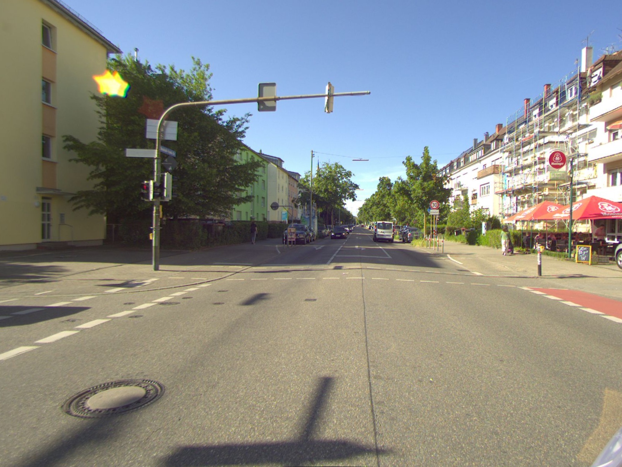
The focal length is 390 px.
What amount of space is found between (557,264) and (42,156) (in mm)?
24793

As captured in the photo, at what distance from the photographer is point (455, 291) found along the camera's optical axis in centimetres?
871

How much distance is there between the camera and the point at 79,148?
19915mm

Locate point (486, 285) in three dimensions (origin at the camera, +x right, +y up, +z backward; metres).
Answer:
(4.55, -1.30, -9.78)

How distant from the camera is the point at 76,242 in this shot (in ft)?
74.1

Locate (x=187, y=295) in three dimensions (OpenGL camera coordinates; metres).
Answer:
(-2.61, -1.28, -8.38)

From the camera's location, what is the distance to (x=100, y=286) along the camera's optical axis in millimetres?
10125

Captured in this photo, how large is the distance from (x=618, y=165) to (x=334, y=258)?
2140 cm

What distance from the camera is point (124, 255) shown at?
17254mm

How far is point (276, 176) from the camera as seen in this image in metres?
76.3

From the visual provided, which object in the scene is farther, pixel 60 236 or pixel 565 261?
pixel 60 236

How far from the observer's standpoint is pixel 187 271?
12.9 meters

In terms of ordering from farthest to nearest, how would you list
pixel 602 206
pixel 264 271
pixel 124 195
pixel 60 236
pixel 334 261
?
1. pixel 124 195
2. pixel 60 236
3. pixel 602 206
4. pixel 334 261
5. pixel 264 271

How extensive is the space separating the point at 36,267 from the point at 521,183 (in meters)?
35.0

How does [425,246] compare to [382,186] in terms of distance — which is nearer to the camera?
[425,246]

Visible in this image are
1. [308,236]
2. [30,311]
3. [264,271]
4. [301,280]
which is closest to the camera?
[30,311]

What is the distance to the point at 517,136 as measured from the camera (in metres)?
34.0

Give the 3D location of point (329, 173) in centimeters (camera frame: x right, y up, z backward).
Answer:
(279, 840, -5605)

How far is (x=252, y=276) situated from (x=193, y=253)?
8280 millimetres

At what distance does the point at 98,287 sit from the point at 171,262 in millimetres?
5388

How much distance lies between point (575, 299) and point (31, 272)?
48.7ft

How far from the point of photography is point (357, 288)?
8.97 metres

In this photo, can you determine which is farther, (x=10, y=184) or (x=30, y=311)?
(x=10, y=184)
